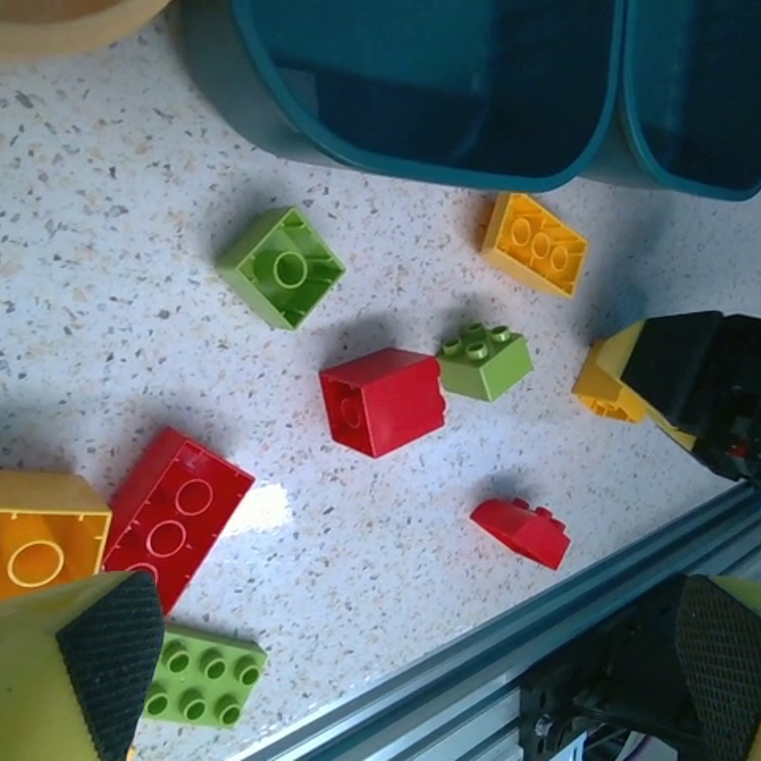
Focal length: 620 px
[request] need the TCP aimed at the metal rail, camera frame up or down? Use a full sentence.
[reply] The gripper, to aim squarely at the metal rail, must move in the image down.
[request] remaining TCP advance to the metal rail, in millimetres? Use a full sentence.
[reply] Projected onto the approach axis, the distance from the fingertips to the metal rail comes to 212 mm.
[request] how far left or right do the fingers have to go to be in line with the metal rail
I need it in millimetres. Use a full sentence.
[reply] The TCP must translate sideways to align with the metal rail, by 75 mm right.
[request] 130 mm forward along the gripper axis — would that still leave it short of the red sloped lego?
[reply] yes
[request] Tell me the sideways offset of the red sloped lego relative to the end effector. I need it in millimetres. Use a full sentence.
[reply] The off-center distance of the red sloped lego from the gripper centerline is 53 mm right.
